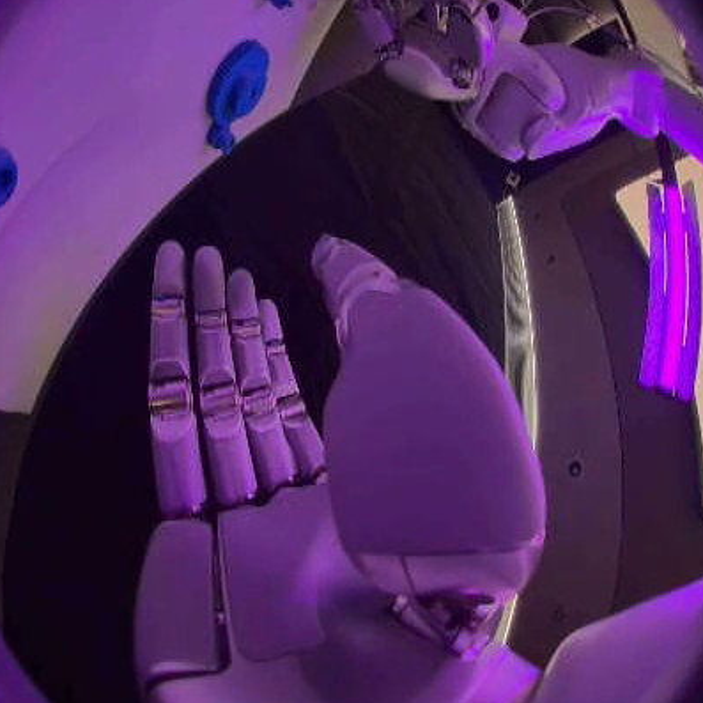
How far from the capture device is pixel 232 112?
0.434ft

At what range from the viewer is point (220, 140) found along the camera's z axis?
0.149m

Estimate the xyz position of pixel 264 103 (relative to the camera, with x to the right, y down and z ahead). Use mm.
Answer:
(-90, -211, 191)

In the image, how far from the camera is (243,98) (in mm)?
127

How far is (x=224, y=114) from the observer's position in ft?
0.426

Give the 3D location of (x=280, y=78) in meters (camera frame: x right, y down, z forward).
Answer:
(-0.070, -0.225, 0.177)

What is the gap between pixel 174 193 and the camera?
155 mm

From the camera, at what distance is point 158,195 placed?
0.442ft

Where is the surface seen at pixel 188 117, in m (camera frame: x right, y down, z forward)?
(-0.110, -0.128, 0.110)

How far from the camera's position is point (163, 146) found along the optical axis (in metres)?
0.106

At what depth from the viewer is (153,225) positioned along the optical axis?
0.148 metres

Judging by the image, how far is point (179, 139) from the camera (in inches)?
4.58
